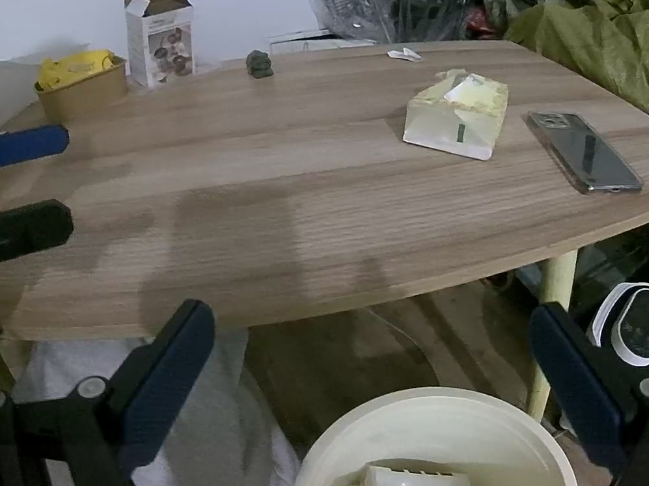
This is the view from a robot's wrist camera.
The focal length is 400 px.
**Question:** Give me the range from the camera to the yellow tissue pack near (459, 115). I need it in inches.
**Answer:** Maybe 14.3 inches.

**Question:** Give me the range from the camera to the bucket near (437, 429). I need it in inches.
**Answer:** Maybe 12.9 inches.

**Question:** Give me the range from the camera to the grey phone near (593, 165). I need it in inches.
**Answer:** Maybe 13.9 inches.

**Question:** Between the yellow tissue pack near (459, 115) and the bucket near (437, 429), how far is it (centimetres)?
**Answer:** approx 30.2 centimetres

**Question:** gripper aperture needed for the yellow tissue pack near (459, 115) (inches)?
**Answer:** Best guess: 3.6 inches.

